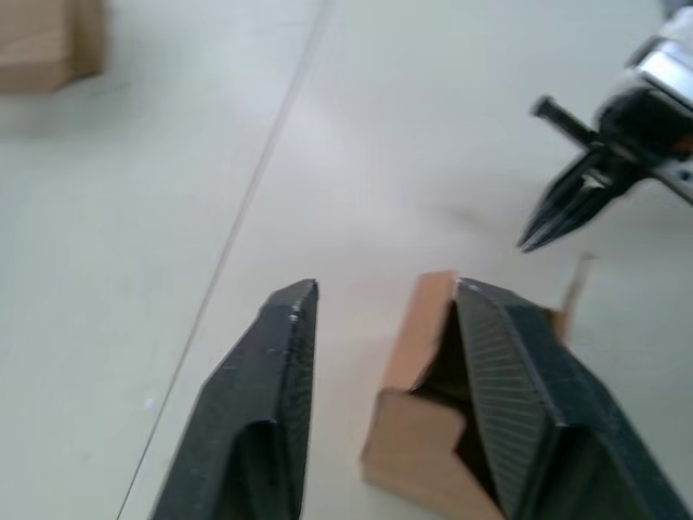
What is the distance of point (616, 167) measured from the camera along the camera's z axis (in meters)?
0.24

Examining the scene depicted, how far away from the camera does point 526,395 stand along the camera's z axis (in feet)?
0.21

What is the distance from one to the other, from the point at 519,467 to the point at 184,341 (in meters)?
0.26

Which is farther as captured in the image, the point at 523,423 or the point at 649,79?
the point at 649,79

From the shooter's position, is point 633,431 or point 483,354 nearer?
point 633,431

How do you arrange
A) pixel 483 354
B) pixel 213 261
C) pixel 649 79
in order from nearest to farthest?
pixel 483 354, pixel 649 79, pixel 213 261

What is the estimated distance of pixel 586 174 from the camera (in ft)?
0.81

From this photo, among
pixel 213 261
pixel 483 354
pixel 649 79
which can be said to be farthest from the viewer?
pixel 213 261

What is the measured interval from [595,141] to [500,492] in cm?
23.7

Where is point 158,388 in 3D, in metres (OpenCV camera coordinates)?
(-0.118, 0.081, 0.266)

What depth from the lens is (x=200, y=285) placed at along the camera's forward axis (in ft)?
1.00

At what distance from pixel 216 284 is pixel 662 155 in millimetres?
279

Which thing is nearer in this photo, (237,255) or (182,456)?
(182,456)

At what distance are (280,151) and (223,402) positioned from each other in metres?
0.34

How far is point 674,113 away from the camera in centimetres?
20.7

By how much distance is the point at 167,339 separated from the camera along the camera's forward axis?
284 mm

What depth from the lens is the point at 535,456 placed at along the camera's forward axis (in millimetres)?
62

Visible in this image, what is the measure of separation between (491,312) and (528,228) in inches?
8.07

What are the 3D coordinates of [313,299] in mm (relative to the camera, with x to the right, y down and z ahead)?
(-7, 8, 88)

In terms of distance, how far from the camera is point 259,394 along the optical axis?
0.06 meters

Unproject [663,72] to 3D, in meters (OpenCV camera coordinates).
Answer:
(0.158, -0.093, 0.210)

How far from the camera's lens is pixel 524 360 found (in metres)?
0.07
